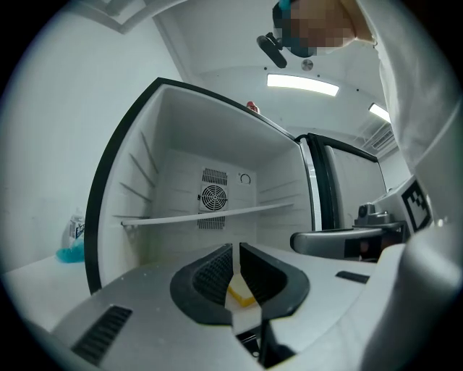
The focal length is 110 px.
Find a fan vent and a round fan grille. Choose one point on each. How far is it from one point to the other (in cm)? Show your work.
Fan vent: at (211, 175), depth: about 33.8 cm
Round fan grille: at (214, 197), depth: about 32.9 cm
Offset in the image plane: about 6.8 cm
Depth offset = 33.8 - 32.9 = 0.9 cm
Straight-line distance = sqrt(offset in the image plane^2 + depth offset^2) = sqrt(6.8^2 + 0.9^2) = 6.9 cm
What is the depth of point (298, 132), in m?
2.205
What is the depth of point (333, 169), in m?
0.216
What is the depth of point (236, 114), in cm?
20.5
